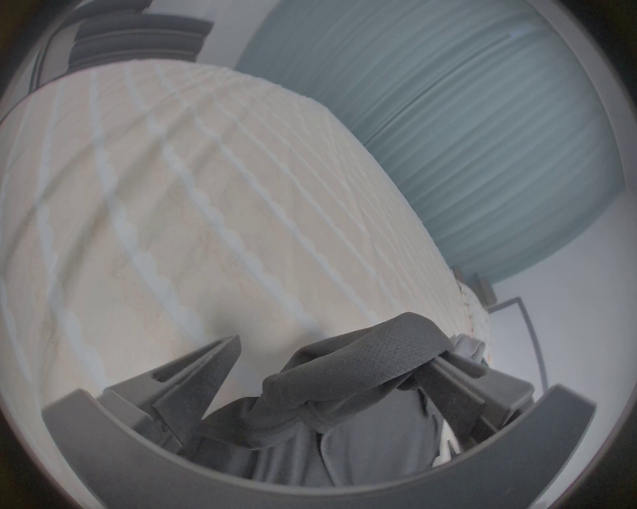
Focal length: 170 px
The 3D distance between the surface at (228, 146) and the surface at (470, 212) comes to 1585 millimeters.
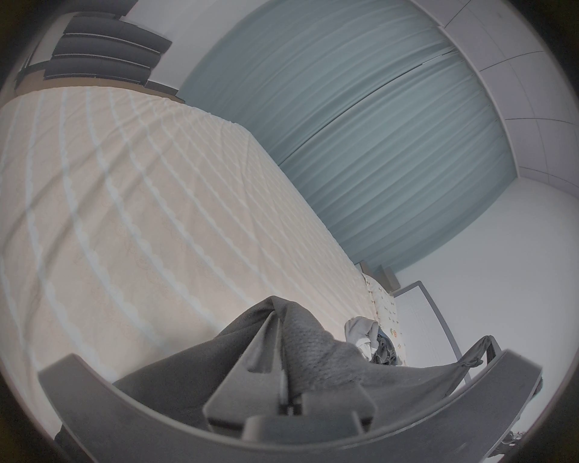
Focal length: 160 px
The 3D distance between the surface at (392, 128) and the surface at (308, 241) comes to 1301 millimeters.
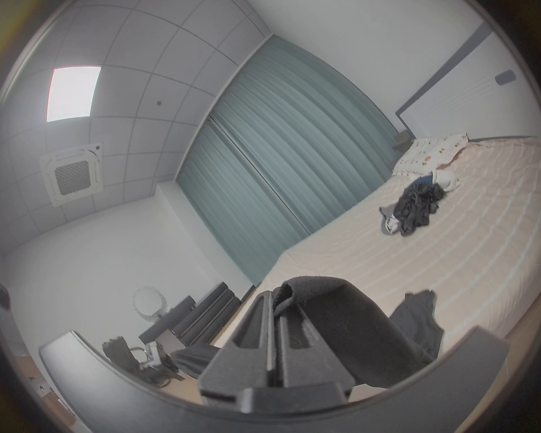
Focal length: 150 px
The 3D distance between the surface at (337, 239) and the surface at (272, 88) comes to 2056 millimeters.
